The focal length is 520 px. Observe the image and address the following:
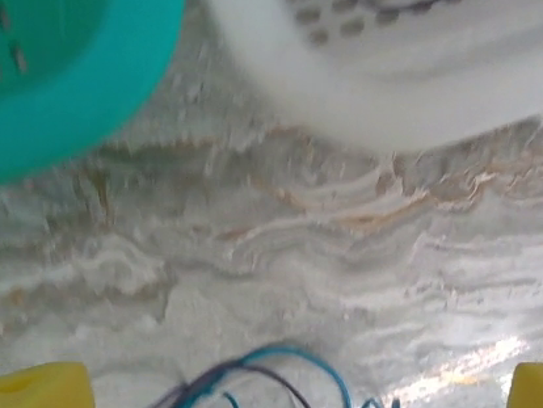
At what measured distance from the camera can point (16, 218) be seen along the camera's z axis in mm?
187

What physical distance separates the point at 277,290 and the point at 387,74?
0.098 meters

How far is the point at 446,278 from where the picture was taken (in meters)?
0.215

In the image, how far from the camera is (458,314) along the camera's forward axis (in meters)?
0.216

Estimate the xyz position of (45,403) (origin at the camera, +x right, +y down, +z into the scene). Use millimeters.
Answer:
(-35, 31, 80)

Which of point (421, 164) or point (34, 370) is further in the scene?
point (421, 164)

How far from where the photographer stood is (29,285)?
0.187 m

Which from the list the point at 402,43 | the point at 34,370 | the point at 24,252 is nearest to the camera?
the point at 34,370

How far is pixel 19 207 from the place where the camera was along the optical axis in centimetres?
18.7

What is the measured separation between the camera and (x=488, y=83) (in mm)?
104

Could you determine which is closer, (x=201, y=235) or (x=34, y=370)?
(x=34, y=370)

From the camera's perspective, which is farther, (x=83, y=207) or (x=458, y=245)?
(x=458, y=245)

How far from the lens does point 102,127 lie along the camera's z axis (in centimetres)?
9.1

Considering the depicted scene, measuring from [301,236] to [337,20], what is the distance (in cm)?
8.7

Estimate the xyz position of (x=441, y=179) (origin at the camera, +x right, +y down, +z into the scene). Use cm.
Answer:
(7.2, -1.1, 21.5)

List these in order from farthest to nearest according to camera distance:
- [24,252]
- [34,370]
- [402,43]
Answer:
[402,43], [24,252], [34,370]

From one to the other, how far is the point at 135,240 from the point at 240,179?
0.149 ft

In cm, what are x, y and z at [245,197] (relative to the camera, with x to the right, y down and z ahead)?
(-1.0, -0.3, 20.1)

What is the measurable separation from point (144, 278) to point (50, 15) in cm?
10.0

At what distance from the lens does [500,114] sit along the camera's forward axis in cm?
10.5

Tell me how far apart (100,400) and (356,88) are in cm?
15.4

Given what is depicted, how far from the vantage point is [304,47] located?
0.098 meters

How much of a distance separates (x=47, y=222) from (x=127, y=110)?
0.113m
